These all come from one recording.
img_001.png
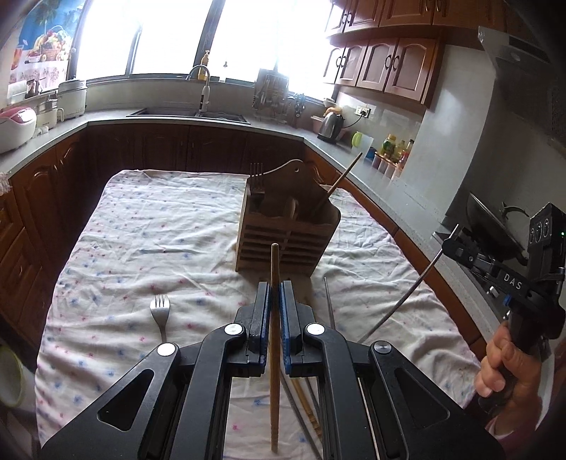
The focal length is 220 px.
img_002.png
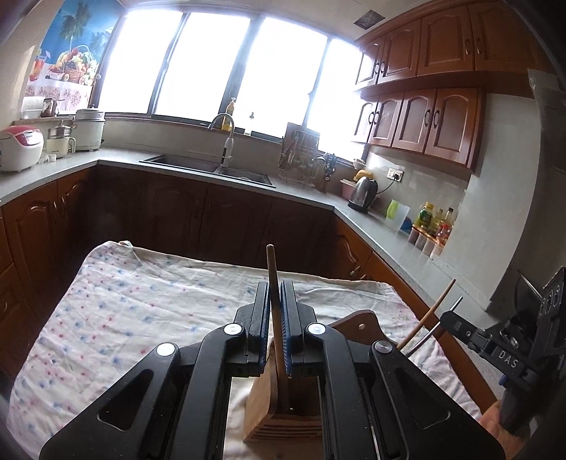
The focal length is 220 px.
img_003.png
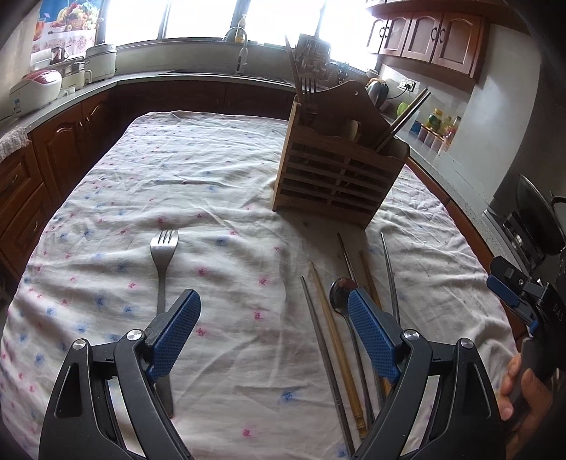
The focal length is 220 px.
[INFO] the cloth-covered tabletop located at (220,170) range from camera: 12.6in.
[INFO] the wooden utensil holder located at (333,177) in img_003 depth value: 9.8in.
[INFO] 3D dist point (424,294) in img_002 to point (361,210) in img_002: 33.6in.
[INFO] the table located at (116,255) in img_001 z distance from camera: 12.2in.
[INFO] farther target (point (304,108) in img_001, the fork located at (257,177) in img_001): Point (304,108) in img_001.
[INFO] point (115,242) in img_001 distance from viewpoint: 13.0in.
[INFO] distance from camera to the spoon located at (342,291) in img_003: 7.8in.
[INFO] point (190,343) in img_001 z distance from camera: 9.5in.
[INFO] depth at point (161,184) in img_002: 40.8in.
